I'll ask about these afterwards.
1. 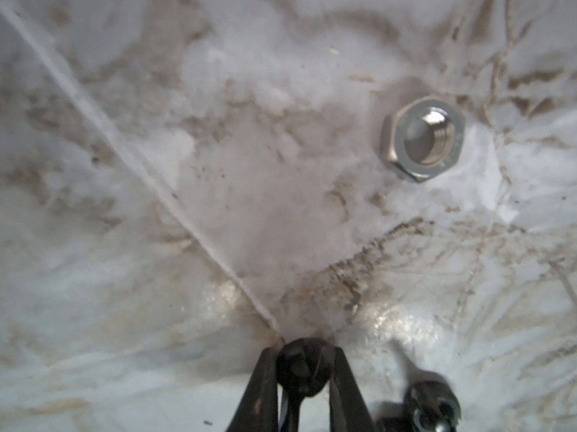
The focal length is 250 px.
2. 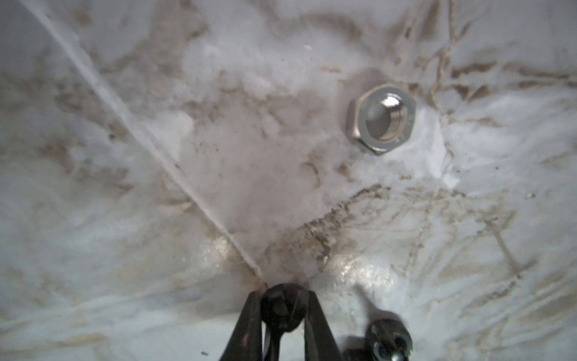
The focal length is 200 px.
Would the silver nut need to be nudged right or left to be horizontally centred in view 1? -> Left.
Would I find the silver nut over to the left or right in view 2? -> Right.
